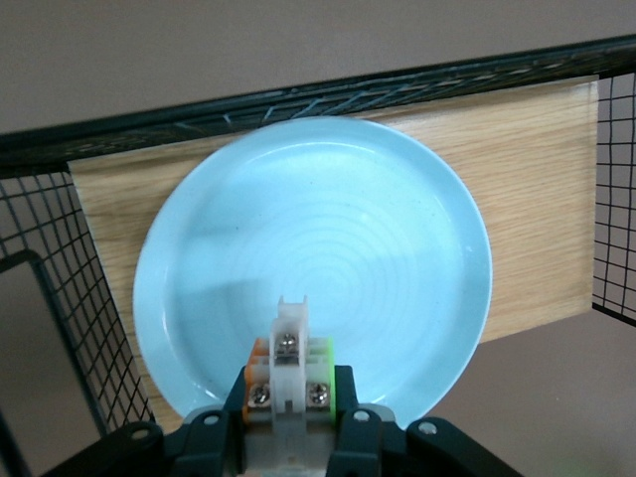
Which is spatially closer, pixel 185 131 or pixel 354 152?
pixel 185 131

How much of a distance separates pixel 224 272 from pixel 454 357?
0.465 feet

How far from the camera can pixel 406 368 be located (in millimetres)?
234

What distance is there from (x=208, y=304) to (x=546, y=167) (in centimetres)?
21.2

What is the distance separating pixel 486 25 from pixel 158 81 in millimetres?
307

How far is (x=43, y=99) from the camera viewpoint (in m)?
0.302

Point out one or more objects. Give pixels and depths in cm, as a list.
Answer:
- plate [327, 230]: 20.6 cm
- terminal block [289, 357]: 12.9 cm
- rack [542, 149]: 22.8 cm

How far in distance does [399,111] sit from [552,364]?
446mm

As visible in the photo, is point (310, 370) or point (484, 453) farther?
point (310, 370)

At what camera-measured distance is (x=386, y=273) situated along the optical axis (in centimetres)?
21.9

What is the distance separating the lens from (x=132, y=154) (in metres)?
0.179

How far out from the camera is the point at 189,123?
4.54 inches

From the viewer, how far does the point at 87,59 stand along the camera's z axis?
0.302 m

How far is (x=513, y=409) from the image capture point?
1.619 feet

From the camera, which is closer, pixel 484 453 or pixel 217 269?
pixel 484 453

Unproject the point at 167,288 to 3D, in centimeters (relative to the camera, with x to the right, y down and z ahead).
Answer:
(-7.4, 2.2, 18.5)

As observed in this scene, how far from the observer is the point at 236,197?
187 mm

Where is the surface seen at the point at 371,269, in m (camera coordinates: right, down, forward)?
(0.028, 0.015, 0.217)
